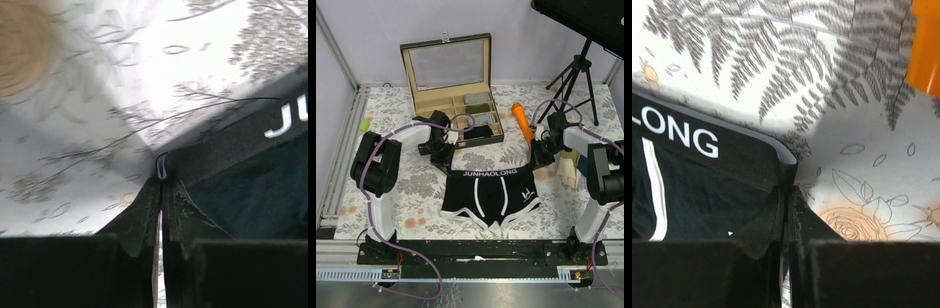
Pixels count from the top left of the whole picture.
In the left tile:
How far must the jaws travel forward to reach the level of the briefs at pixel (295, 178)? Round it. 2 centimeters
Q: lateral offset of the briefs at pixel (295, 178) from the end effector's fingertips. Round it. right 8 centimeters
